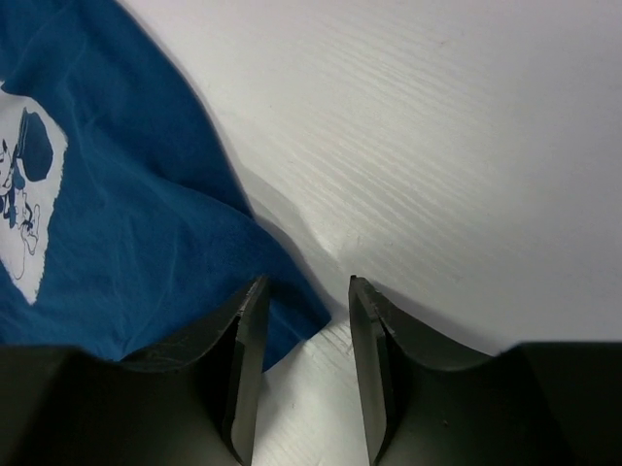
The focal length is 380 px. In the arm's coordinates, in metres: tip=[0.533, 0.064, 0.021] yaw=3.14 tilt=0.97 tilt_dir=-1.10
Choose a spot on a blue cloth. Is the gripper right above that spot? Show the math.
Blue cloth: at (152, 235)
Spot straight below the gripper: (327, 280)
Gap right in the image ≈ -0.109 m
Gap up in the image ≈ 0.017 m
Image right, in the arm's axes = (cos(yaw), sin(yaw)) = (cos(3.14), sin(3.14)) = (-1.000, 0.002)
Image up, in the arm's axes = (-sin(yaw), cos(yaw)) = (-0.002, -1.000)
Move = gap right × image right + gap up × image up = -0.109 × (-1.000, 0.002) + 0.017 × (-0.002, -1.000) = (0.109, -0.017) m
New position = tip + move = (0.533, 0.064) + (0.109, -0.017) = (0.642, 0.047) m
Distance to move = √(0.109² + (-0.017)²) = 0.110 m
Lined up (within 0.02 m)? 0.110 ≥ 0.02, so no
